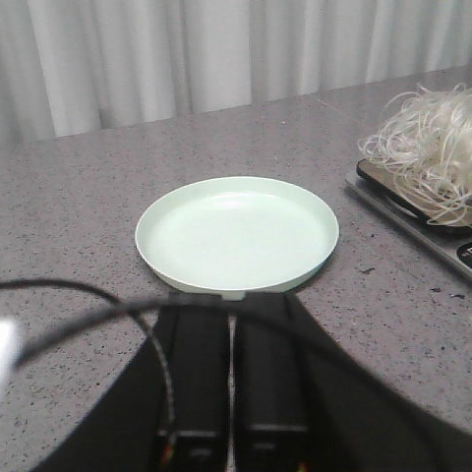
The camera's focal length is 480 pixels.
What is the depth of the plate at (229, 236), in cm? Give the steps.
True size: about 17.9 cm
Opposite edges: (136, 237), (337, 237)
Size in pixels = 337 - 136 = 201 px
Depth = focal length * true size / size in pixels = 480 * 17.9 / 201 = 42.7 cm
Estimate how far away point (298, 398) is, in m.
0.082
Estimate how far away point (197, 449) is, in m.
0.072
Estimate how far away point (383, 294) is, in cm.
38.3
